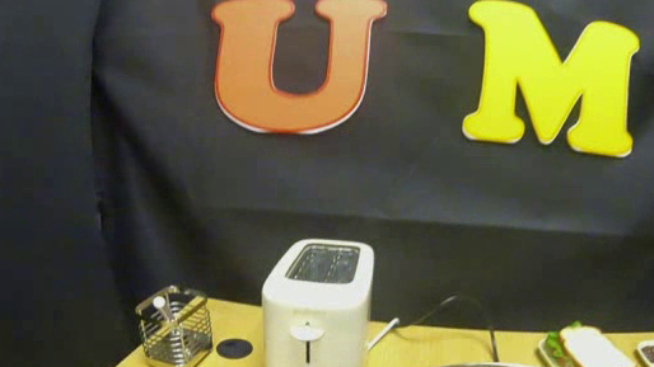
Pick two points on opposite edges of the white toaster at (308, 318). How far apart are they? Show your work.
Physical size ≈ 11.3 cm
Edges: (263, 315), (368, 322)
Apparent size = √((368 − 263)² + (322 − 315)²) = 105 px
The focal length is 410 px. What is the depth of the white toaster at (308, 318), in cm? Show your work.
Distance = focal length × physical size / apparent size = 410 × 11.3 / 105 = 44.1 cm
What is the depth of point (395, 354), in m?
0.559
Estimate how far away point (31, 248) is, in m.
0.529
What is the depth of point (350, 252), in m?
0.563
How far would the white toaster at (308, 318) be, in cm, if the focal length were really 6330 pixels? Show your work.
Distance = focal length × physical size / apparent size = 6330 × 11.3 / 105 = 681.2 cm
